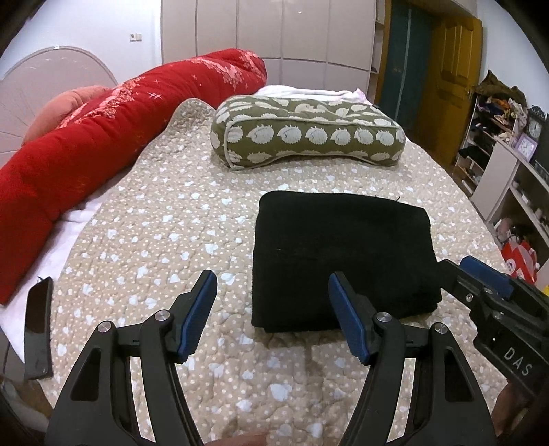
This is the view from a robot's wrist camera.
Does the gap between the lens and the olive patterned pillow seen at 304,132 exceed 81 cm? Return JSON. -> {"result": false}
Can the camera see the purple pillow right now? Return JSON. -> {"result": false}
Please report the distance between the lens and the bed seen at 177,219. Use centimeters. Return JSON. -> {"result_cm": 28.6}
